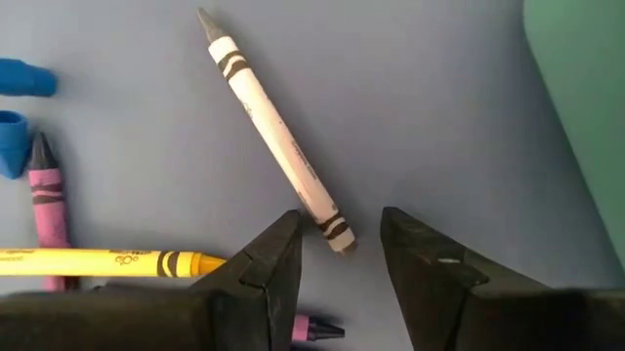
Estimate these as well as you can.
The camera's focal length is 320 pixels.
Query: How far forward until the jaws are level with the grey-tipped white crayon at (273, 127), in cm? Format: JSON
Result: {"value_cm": 0.5}
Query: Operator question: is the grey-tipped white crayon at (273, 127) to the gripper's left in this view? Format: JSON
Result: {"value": true}
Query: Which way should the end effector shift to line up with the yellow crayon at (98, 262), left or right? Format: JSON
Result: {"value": "left"}
